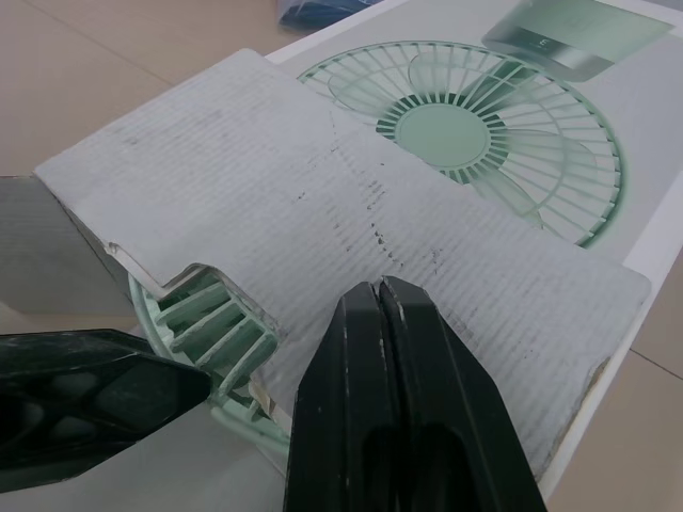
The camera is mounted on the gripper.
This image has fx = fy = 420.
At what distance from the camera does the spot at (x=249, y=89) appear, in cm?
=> 14.6cm
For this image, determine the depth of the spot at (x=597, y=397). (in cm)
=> 8.7cm
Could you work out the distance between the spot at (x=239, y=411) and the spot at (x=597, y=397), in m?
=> 0.079m
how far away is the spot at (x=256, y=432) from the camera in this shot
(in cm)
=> 9.9cm
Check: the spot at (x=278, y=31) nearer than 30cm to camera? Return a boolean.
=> False
